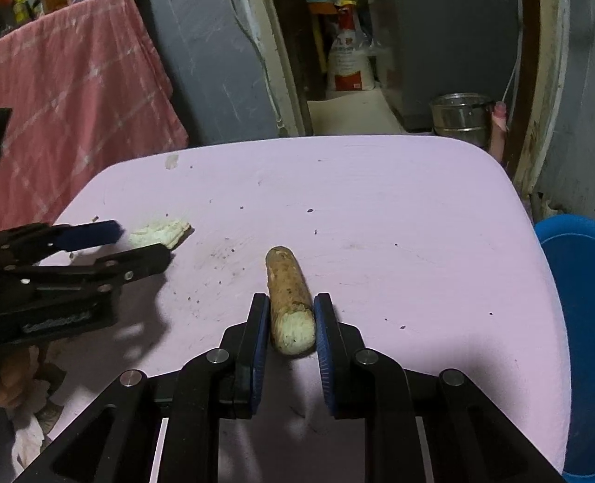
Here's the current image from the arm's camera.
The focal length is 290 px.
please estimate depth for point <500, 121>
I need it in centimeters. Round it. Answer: 68 centimeters.
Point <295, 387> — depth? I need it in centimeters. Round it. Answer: 11 centimeters.
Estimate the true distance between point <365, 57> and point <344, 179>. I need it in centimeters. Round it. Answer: 143 centimeters.
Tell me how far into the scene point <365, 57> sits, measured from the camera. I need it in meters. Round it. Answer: 1.24 meters.
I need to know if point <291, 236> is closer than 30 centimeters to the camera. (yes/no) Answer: Yes.
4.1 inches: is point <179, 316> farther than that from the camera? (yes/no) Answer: Yes.
